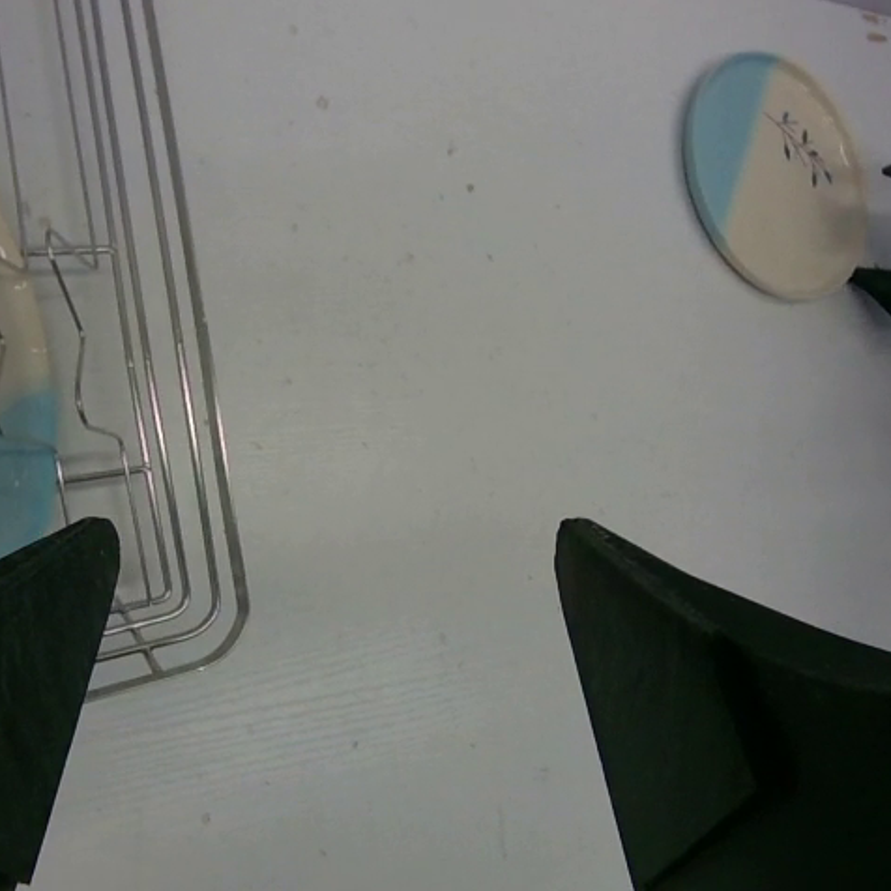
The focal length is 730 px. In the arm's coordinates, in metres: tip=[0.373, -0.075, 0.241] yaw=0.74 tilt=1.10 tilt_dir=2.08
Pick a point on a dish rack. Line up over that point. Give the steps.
Dish rack: at (47, 81)
Where the gripper would land: (154, 556)
Offset right in the image ≈ -0.066 m
Offset up in the image ≈ 0.238 m
Image right, in the arm's axes = (cos(yaw), sin(yaw)) = (cos(0.74), sin(0.74)) = (0.738, 0.674)
Image up, in the arm's axes = (-sin(yaw), cos(yaw)) = (-0.674, 0.738)
Move = offset right × image right + offset up × image up = -0.066 × (0.738, 0.674) + 0.238 × (-0.674, 0.738) = (-0.209, 0.131) m
Goal = tip + move = (0.373, -0.075) + (-0.209, 0.131) = (0.164, 0.056) m
Distance to move = √((-0.209)² + 0.131²) = 0.247 m
Lined up before moving (within 0.02 m)? 0.247 ≥ 0.02, so no
